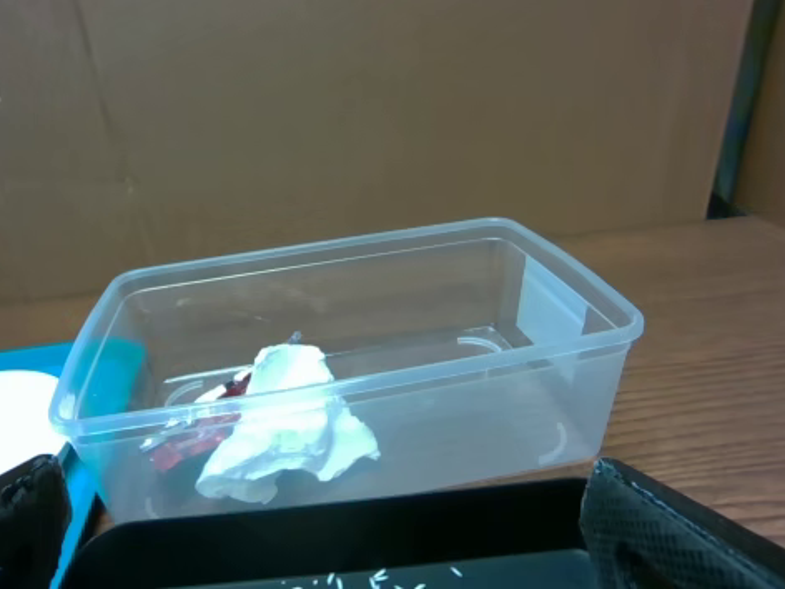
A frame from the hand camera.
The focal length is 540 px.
**Question:** Relative to the gripper, how far over to the left or right is the white tissue? Give it in mm. Reply in plain English.
**Answer:** 10 mm to the left, roughly.

**Question:** What's the forward offset of the white tissue from the fingertips along the tool axis? Give it in mm. Reply in plain English.
**Answer:** 156 mm or so.

